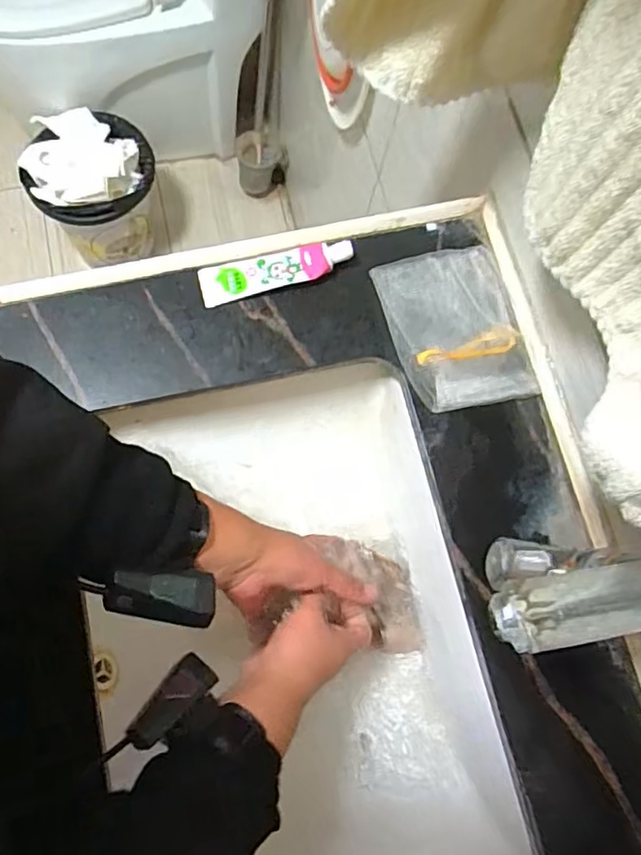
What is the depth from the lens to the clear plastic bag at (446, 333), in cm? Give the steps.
Edge pixels: (426, 254), (478, 406)
Real size across the view ≈ 14.0 cm
Apparent size = √((478 - 426)² + (406 - 254)²) = 161 px
Focal length ≈ 580 px
Depth = focal length · real size / apparent size = 580 · 14.0 / 161 = 50.4 cm
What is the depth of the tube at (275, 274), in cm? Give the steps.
Edge pixels: (199, 288), (354, 253)
Real size across the view ≈ 14.3 cm
Apparent size = √((354 - 199)² + (288 - 253)²) = 159 px
Depth = focal length · real size / apparent size = 580 · 14.3 / 159 = 52.2 cm
